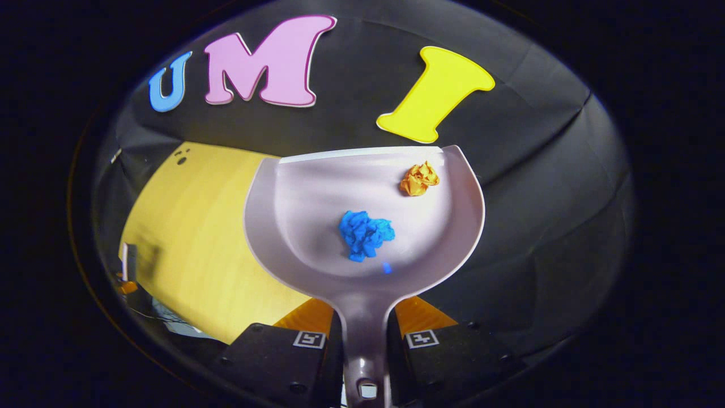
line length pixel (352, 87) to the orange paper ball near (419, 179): 17 cm
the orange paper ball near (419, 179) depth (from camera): 16 cm
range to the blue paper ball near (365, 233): 15 cm
